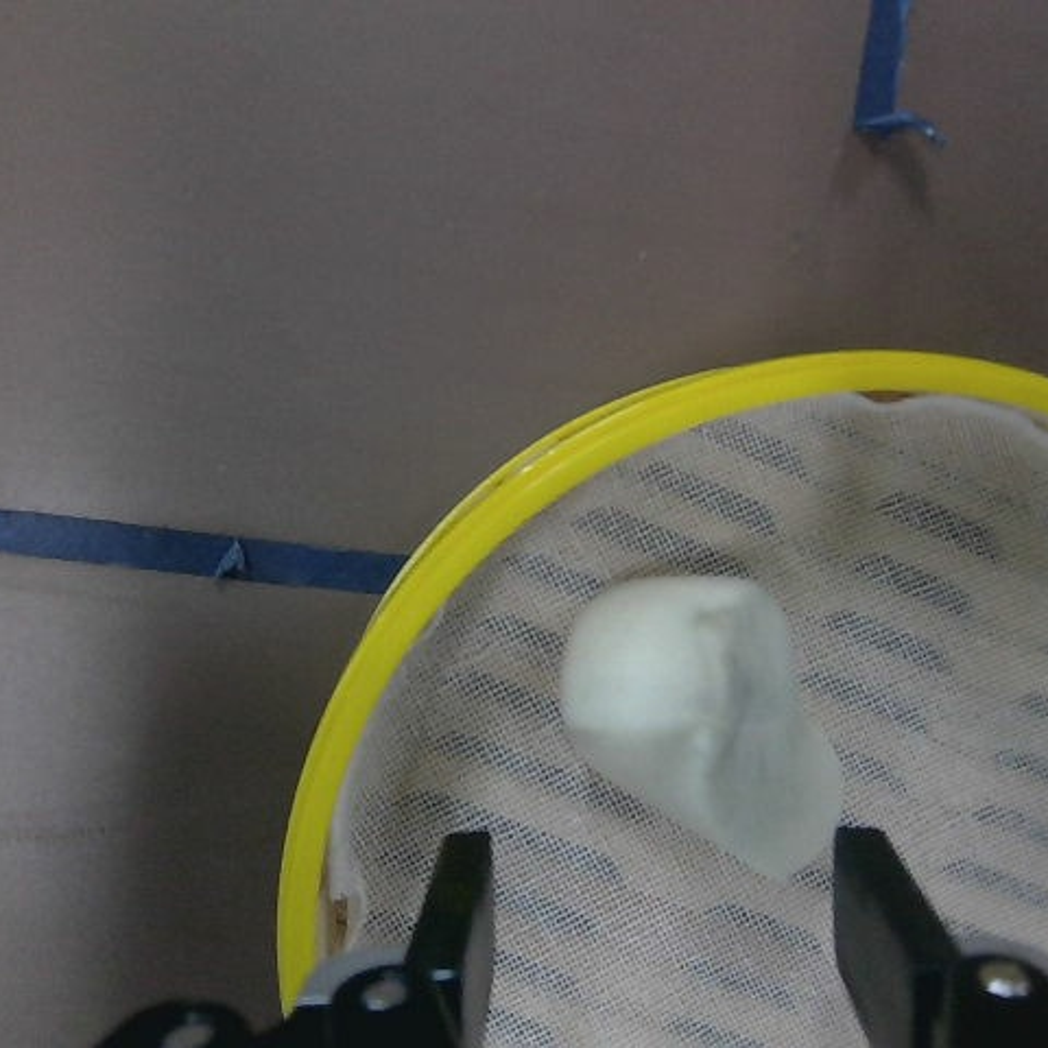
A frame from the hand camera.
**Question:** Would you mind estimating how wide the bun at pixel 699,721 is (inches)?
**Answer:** Maybe 1.8 in.

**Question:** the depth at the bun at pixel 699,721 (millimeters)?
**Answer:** Around 212 mm.

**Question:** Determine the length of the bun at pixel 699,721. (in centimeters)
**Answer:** It comes to about 6.7 cm.

